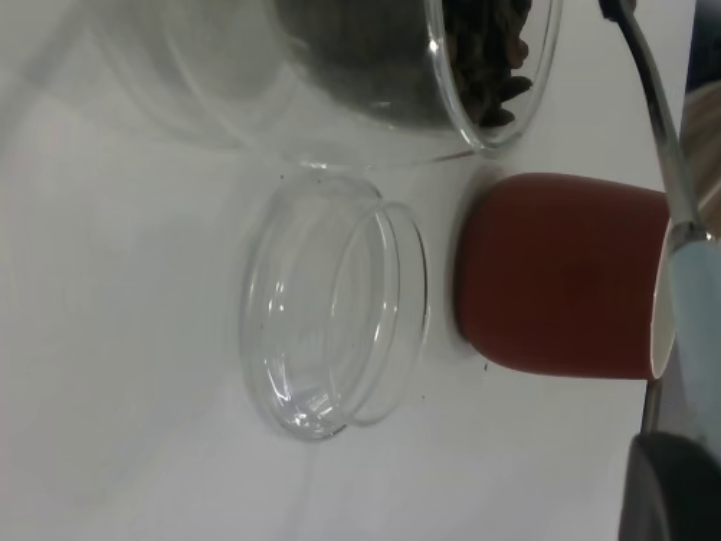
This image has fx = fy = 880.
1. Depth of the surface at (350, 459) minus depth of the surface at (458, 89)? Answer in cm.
14.6 cm
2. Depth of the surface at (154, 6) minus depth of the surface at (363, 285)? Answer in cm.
-11.0 cm
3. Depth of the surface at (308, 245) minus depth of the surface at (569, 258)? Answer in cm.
-7.4 cm
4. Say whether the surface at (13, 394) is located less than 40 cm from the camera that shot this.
Yep
